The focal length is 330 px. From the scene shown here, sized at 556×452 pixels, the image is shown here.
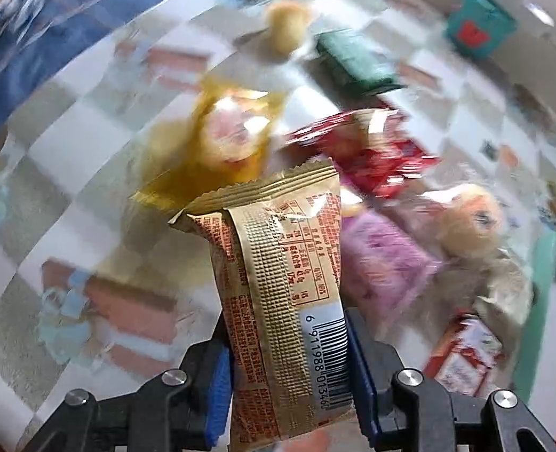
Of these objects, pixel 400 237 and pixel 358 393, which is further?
pixel 400 237

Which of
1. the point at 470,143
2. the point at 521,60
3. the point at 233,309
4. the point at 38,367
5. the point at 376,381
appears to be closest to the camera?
the point at 376,381

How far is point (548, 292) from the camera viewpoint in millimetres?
205

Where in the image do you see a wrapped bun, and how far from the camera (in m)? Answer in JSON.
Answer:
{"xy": [471, 224], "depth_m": 0.194}

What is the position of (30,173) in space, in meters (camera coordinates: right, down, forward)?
(-0.177, -0.038, 0.184)

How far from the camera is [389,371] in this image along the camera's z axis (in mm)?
78

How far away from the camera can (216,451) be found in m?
0.151

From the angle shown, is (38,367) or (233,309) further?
(38,367)

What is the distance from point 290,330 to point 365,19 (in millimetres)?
372

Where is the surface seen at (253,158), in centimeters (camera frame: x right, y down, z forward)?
(-1.4, -3.8, 18.3)

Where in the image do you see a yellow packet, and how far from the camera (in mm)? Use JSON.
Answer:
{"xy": [225, 139], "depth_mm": 176}

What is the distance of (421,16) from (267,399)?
0.493 m

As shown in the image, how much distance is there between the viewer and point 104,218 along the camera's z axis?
0.187 meters

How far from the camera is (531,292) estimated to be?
23.2 centimetres

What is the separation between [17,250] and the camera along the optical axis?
0.541ft

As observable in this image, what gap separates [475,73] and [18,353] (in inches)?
21.16

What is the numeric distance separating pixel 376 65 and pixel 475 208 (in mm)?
149

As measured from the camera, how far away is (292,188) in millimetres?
117

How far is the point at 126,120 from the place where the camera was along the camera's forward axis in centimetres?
21.4
